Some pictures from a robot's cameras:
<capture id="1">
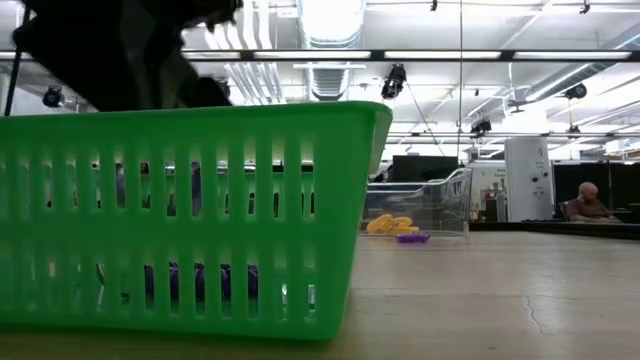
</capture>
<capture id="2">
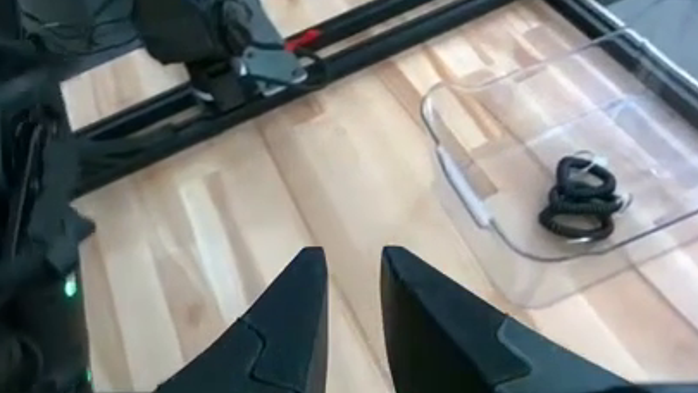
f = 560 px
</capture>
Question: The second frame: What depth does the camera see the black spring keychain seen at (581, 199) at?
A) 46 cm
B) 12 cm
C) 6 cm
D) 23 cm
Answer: A

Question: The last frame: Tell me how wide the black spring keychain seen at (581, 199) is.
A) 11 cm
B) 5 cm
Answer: B

